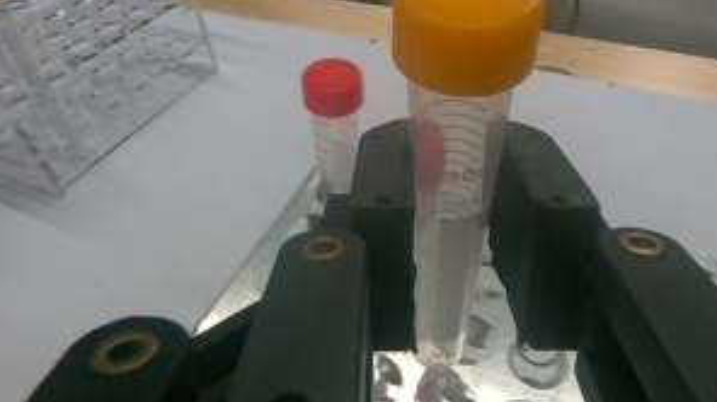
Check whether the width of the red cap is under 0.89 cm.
no
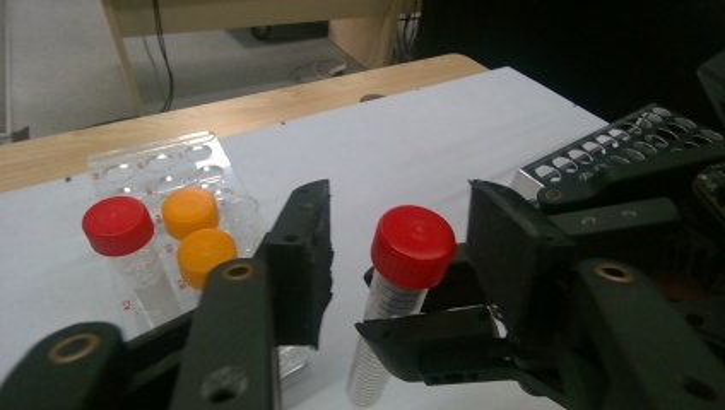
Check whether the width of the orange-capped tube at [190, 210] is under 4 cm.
yes
